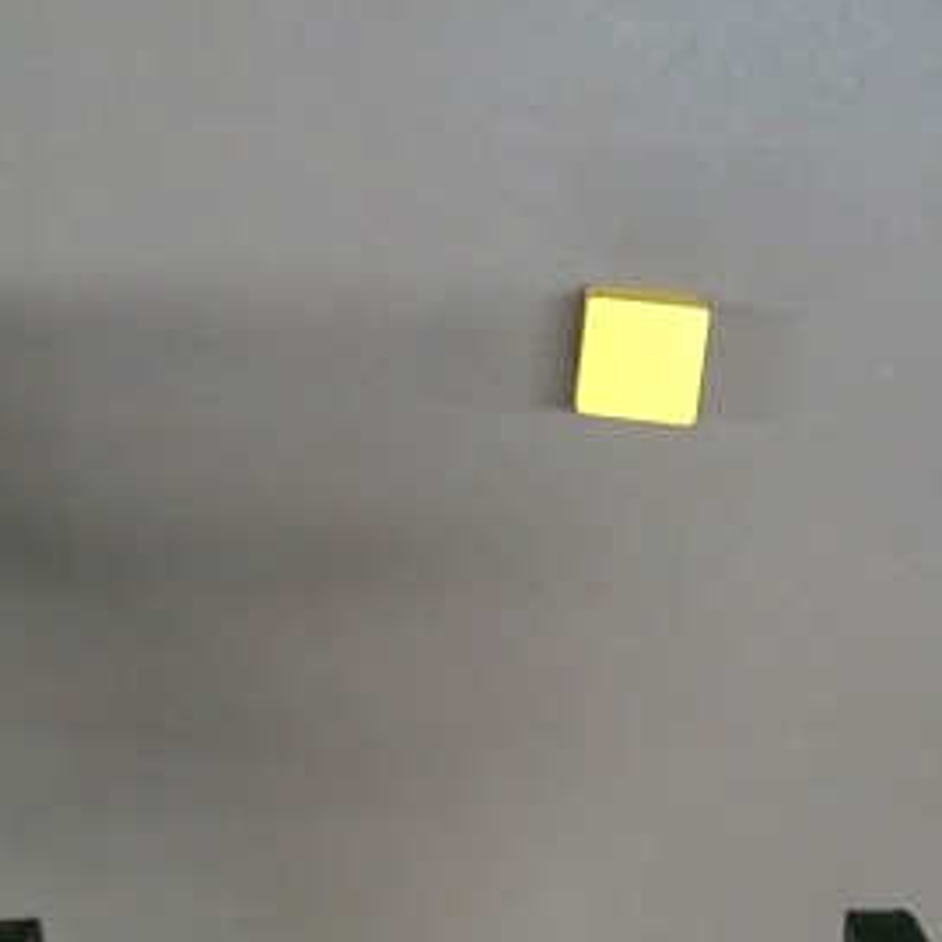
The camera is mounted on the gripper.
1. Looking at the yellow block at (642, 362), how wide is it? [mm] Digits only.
48
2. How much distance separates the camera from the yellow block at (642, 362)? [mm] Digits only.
551
